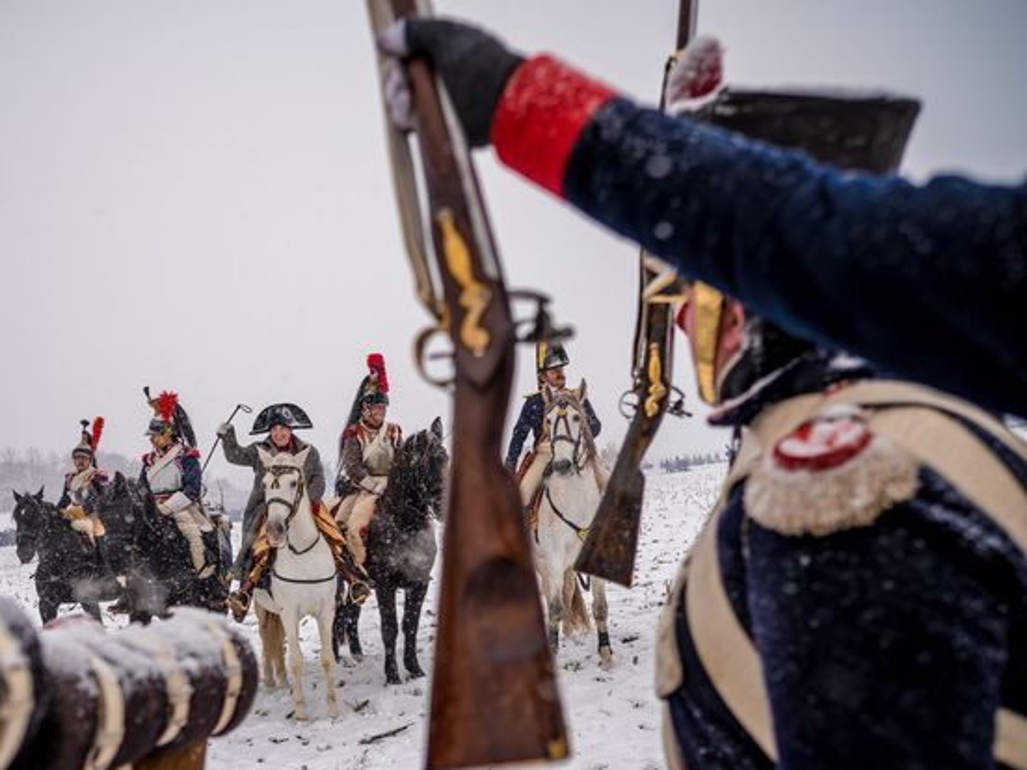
Would you mind estimating how wide the red cuff is? (Unit: centimetres)
Around 15.5 centimeters.
What's the range from the camera to the red cuff? (Unit: centimetres)
Around 119.4 centimeters.
